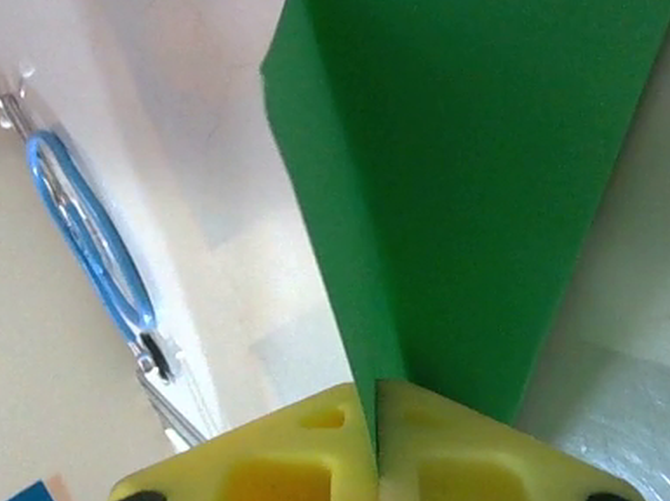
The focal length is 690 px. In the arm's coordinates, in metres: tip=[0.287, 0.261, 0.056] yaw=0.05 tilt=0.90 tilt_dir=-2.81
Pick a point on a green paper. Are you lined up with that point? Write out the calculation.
Green paper: at (493, 153)
Spot straight below the gripper: (565, 275)
Offset right in the image: about -0.016 m
Offset up in the image: about 0.017 m
Image right, in the arm's axes = (cos(yaw), sin(yaw)) = (cos(0.05), sin(0.05)) = (0.999, 0.050)
Image up, in the arm's axes = (-sin(yaw), cos(yaw)) = (-0.050, 0.999)
Move = offset right * image right + offset up * image up = -0.016 * (0.999, 0.050) + 0.017 * (-0.050, 0.999) = (-0.017, 0.016) m
New position = tip + move = (0.287, 0.261) + (-0.017, 0.016) = (0.270, 0.277) m
Length of the move = sqrt((-0.017)^2 + 0.016^2) = 0.023 m
Lined up (within 0.02 m)? 0.023 >= 0.02, so no
